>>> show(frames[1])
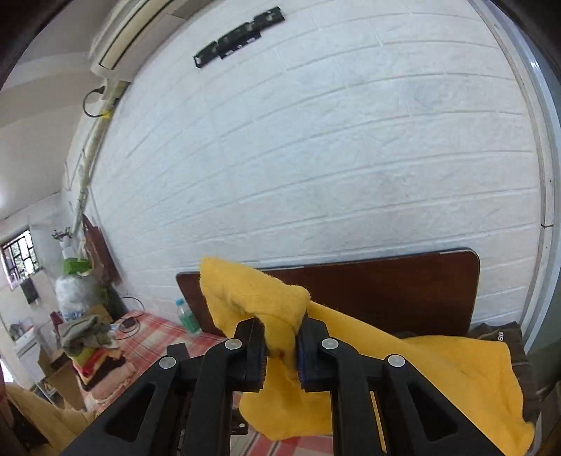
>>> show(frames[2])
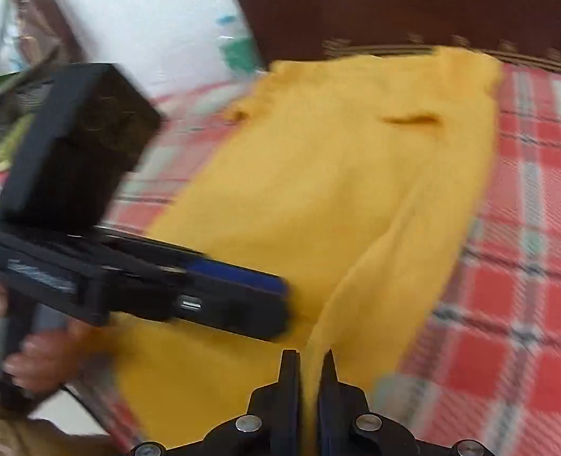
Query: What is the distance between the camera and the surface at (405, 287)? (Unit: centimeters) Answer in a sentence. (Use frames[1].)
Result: From the lens, the surface at (405, 287) is about 37.0 cm away.
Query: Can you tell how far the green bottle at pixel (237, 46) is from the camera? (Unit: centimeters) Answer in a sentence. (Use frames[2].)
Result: From where the picture was taken, the green bottle at pixel (237, 46) is about 62.2 cm away.
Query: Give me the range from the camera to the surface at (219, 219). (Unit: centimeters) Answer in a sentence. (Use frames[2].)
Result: Looking through the camera, the surface at (219, 219) is about 30.6 cm away.
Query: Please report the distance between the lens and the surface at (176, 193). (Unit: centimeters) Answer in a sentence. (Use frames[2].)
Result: By my estimate, the surface at (176, 193) is 38.9 cm from the camera.
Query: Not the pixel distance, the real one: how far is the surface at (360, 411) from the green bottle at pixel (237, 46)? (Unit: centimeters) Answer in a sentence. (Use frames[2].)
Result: The straight-line distance between the surface at (360, 411) and the green bottle at pixel (237, 46) is 70.9 cm.
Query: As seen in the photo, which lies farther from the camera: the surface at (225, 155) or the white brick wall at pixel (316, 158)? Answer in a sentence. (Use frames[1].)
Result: Of the surface at (225, 155) and the white brick wall at pixel (316, 158), the one sitting further away is the surface at (225, 155).
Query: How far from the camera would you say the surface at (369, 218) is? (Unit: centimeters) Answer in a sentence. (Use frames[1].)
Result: Seen from the camera, the surface at (369, 218) lies at a depth of 39.4 cm.
